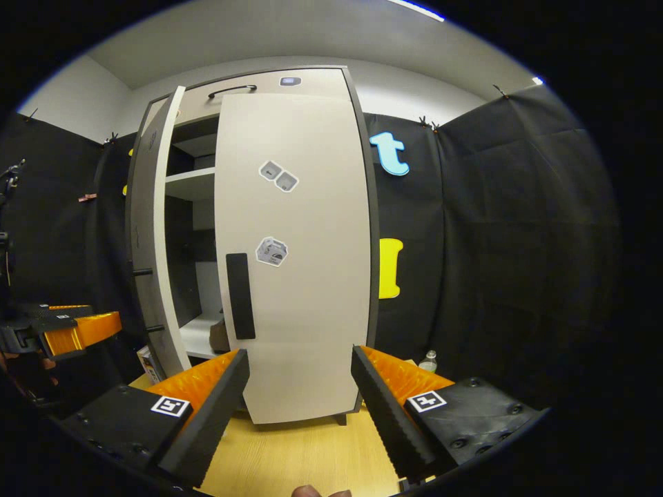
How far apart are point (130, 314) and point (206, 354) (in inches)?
30.04

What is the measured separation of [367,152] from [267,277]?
1.030ft

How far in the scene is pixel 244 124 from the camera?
0.993 ft

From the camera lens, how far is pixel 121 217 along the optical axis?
681 mm

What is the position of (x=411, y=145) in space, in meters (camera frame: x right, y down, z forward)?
(0.501, -0.687, 1.132)

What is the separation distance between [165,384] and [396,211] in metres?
1.173

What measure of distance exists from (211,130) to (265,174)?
297mm

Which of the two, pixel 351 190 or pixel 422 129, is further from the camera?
pixel 422 129

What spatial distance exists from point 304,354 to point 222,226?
0.942ft

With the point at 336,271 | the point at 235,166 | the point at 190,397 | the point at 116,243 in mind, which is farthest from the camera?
the point at 116,243

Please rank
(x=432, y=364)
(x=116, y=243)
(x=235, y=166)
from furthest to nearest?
(x=116, y=243) → (x=432, y=364) → (x=235, y=166)

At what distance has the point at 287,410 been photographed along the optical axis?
352mm

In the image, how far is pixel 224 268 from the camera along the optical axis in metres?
0.303

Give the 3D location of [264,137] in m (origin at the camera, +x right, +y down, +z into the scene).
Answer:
(-0.104, -0.214, 0.315)

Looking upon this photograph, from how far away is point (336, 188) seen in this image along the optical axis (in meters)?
0.361

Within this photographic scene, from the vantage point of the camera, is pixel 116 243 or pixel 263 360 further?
pixel 116 243

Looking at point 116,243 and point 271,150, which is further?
point 116,243

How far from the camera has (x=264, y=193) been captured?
323 millimetres

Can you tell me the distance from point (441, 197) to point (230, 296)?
127.1 cm

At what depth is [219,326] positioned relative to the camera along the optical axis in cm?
40.5

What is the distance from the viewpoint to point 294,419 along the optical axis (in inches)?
14.12

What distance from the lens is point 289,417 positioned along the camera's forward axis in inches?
13.95

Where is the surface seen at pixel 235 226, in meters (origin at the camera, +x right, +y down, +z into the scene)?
(-0.143, -0.039, 0.310)
